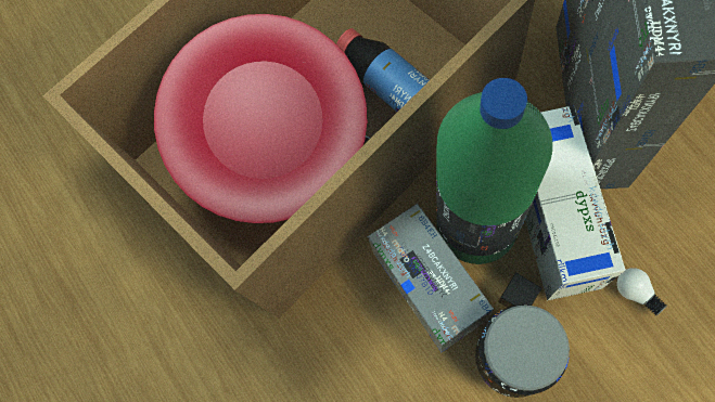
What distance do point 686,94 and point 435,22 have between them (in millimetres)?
363

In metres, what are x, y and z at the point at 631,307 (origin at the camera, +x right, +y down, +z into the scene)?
(0.282, 0.109, 0.706)

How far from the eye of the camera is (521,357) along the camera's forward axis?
0.602 m

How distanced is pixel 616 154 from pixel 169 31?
449 millimetres

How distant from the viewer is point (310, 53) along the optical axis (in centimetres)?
70.0

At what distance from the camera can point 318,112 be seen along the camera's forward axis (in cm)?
70.4

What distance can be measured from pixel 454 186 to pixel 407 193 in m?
0.235

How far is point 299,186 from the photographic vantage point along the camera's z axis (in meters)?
0.692

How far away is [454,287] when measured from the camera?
656 millimetres

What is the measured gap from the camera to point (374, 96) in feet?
2.638

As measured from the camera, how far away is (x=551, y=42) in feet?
2.639

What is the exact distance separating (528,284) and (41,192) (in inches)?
21.59

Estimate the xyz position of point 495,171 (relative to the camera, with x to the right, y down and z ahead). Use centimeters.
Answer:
(9.9, -2.1, 49.8)

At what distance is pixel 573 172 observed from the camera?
657mm

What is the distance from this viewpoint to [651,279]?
28.04 inches

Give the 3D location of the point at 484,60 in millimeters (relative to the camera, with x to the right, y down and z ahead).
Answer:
(121, -134, 660)
